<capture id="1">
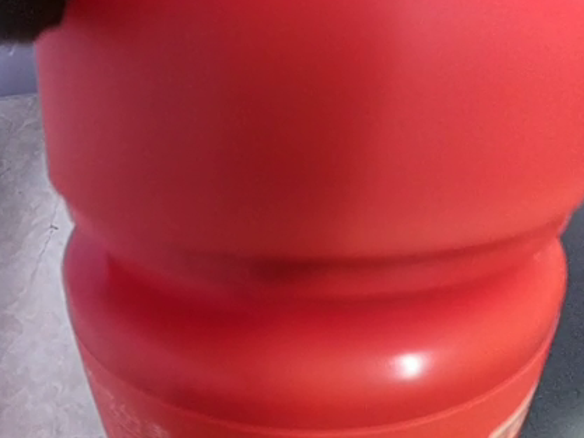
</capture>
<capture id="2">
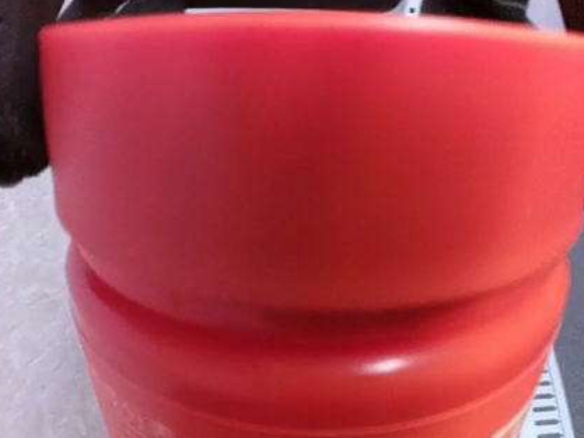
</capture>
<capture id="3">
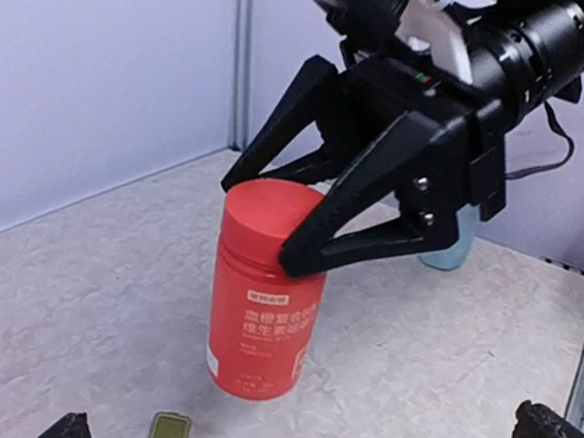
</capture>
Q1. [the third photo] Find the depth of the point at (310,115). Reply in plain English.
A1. Roughly 227 mm from the viewpoint.

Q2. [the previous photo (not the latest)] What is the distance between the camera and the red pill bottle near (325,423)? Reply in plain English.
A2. It's 44 mm away.

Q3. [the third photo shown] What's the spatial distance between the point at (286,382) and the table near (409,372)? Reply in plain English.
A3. Close to 249 mm.

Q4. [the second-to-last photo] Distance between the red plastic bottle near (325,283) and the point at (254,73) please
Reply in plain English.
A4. Around 18 mm.

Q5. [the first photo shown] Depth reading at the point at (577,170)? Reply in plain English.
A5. Roughly 45 mm.

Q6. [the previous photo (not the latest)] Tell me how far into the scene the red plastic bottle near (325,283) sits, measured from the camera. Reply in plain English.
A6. The depth is 41 mm.

